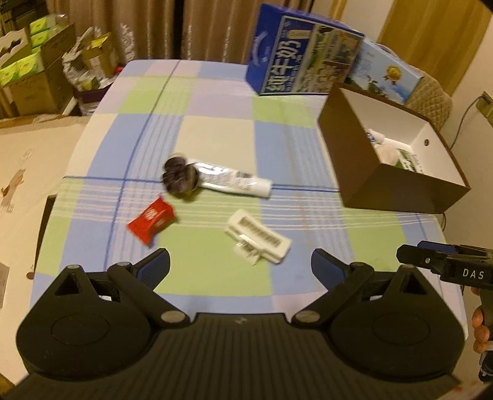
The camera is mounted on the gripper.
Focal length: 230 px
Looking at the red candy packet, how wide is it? 3.5 centimeters
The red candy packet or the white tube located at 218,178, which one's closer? the red candy packet
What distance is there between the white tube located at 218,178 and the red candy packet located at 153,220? 12.2 centimeters
